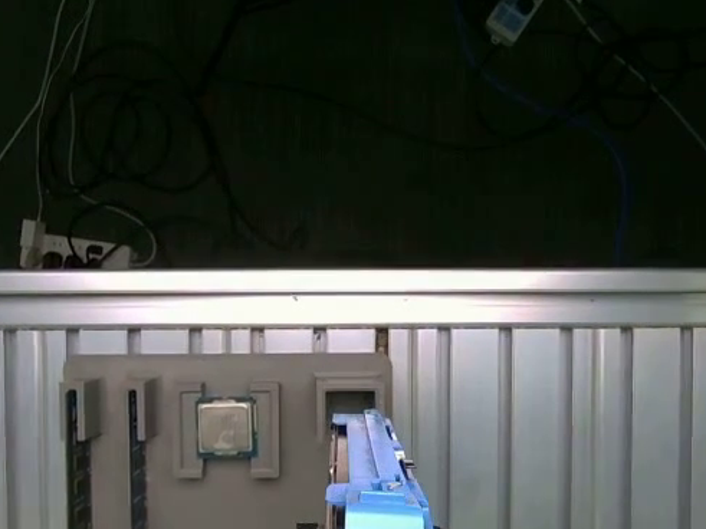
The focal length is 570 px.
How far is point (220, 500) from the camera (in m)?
0.357
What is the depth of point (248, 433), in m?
0.346
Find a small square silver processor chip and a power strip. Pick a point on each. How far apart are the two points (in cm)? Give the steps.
Small square silver processor chip: pixel (223, 419), depth: about 34.5 cm
Power strip: pixel (43, 250), depth: about 117.3 cm
Difference across the image: about 58.2 cm
Depth difference = 117.3 - 34.5 = 82.8 cm
Distance = sqrt(difference across the image^2 + depth difference^2) = sqrt(58.2^2 + 82.8^2) = 101.2 cm
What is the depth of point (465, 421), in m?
0.369
